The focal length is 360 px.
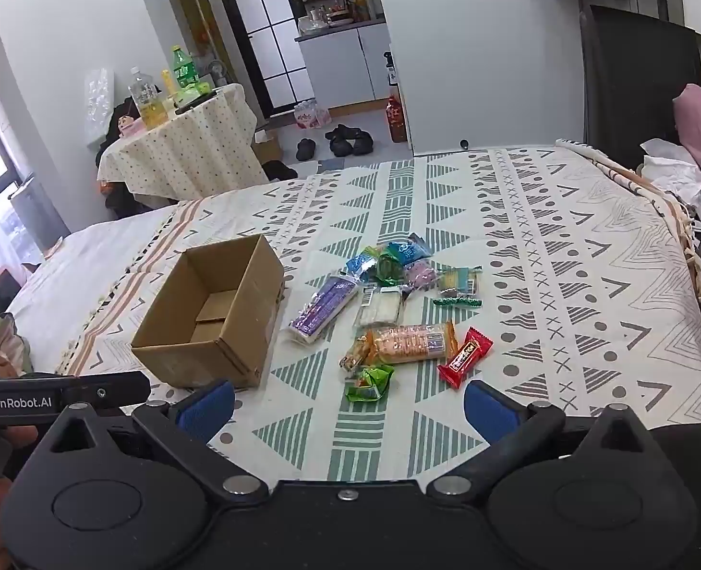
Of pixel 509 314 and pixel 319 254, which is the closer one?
pixel 509 314

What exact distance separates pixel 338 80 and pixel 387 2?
4.499 feet

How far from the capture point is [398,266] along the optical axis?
48.9 centimetres

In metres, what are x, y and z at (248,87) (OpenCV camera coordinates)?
(-1.008, -1.971, 3.083)

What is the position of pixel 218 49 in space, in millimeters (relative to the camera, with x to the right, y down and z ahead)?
(-1259, -2270, 2730)

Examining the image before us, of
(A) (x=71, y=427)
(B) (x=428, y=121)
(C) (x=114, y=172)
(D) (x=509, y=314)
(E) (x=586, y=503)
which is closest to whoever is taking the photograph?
(E) (x=586, y=503)

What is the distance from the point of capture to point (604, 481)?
1.83 inches

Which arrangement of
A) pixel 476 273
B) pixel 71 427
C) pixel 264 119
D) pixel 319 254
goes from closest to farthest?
pixel 71 427 < pixel 476 273 < pixel 319 254 < pixel 264 119

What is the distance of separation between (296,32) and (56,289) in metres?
2.963

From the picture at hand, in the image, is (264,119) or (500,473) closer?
(500,473)

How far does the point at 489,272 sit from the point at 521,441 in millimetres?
429

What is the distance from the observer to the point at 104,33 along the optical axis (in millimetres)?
1236

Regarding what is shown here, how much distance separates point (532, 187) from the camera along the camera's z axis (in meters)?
0.586

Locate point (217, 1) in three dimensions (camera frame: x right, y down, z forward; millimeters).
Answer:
(-1246, -2704, 2430)

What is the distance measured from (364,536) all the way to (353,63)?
295.5 centimetres

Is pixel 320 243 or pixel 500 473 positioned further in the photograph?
pixel 320 243

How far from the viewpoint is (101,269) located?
2.723 feet

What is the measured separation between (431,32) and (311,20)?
1631mm

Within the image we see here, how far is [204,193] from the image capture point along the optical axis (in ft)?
3.590

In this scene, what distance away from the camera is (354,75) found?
8.160ft

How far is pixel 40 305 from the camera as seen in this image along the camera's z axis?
0.817 metres

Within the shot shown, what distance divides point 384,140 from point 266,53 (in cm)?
181.5

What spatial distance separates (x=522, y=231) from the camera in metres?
0.511
